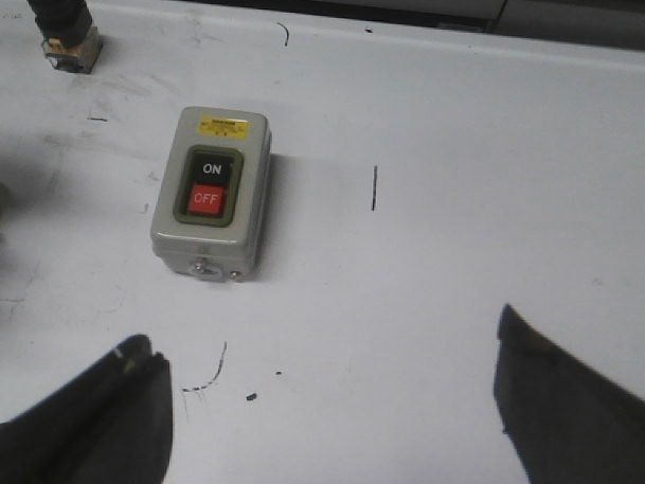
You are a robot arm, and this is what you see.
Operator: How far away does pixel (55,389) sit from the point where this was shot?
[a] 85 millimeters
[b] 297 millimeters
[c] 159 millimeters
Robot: b
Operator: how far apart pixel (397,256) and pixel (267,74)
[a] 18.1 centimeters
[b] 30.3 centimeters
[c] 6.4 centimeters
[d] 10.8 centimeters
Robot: a
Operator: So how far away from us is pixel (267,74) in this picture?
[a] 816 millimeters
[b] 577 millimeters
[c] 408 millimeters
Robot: c
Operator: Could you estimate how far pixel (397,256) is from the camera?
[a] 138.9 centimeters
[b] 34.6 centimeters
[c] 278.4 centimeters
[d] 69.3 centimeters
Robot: b
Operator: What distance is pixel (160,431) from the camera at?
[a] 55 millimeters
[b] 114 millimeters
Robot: b
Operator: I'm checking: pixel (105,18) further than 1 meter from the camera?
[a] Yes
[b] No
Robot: b
